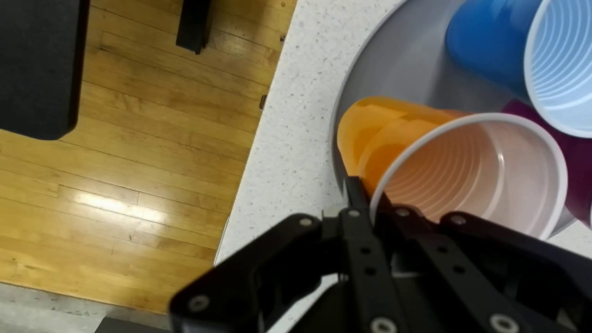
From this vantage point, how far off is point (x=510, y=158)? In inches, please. 6 in
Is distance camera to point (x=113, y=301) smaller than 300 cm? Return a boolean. True
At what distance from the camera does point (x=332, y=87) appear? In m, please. 0.27 m
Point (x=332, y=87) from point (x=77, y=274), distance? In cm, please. 153 cm
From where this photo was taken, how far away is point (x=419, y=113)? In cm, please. 16 cm
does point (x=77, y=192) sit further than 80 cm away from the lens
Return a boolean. True
